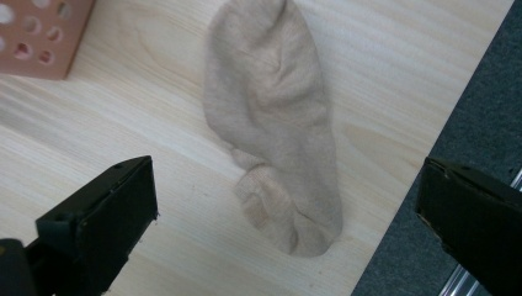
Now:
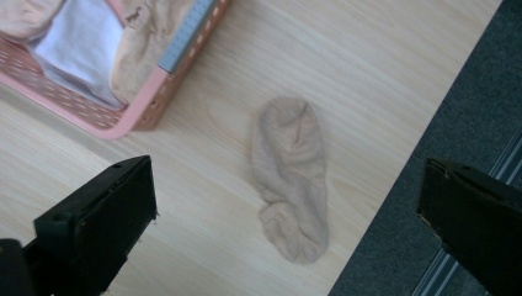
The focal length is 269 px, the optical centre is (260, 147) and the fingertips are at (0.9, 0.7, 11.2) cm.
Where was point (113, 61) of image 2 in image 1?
out of view
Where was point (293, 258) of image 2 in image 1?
[290, 249]
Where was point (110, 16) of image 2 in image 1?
out of view
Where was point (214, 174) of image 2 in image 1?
[162, 134]
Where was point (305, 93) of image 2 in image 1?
out of view
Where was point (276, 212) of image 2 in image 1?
[256, 183]
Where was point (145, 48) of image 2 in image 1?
out of view
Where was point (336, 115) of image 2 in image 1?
[342, 20]
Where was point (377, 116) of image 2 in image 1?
[412, 13]
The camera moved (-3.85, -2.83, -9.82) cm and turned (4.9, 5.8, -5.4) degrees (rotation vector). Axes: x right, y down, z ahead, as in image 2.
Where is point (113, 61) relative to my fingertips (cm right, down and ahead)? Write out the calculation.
In image 1: out of view, so can't triangulate
Depth: about 26.2 cm
Right of the camera = (x - centre x) * depth / focal length = (113 - 260) * 26.2 / 269 = -14.3 cm
Down from the camera = (y - centre y) * depth / focal length = (61 - 147) * 26.2 / 269 = -8.4 cm
From the fingertips = (right, down, depth) - fingertips = (-14.3, -8.4, 26.2) - (0.9, 0.7, 11.2) = (-15.2, -9.1, 15.0) cm
Between the fingers? no
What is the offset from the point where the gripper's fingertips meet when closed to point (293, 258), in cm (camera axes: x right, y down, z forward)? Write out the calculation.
In image 1: (290, 249)
Lens distortion: small
Without the rotation = (290, 249) rotated by (-4.9, -5.8, 5.4) degrees = (252, 277)
Disparity in x = 252 - 293 = -41 px
Pixels from centre = 252 - 260 = -8 px
Depth = (focal length * move right - pixels from centre * move ahead) / disparity = (269 * (-3.85) - (-8) * (-9.82)) / (-41) = (-1035.65 - 78.56) / (-41) = -1114.21 / (-41) = 27.2 cm
Right of the camera = (x - centre x) * depth / focal length = (293 - 260) * 27.2 / 269 = 3.3 cm
Down from the camera = (y - centre y) * depth / focal length = (258 - 147) * 27.2 / 269 = 11.2 cm
From the fingertips = (right, down, depth) - fingertips = (3.3, 11.2, 27.2) - (0.9, 0.7, 11.2) = (2.4, 10.5, 16.0) cm
Between the fingers? no
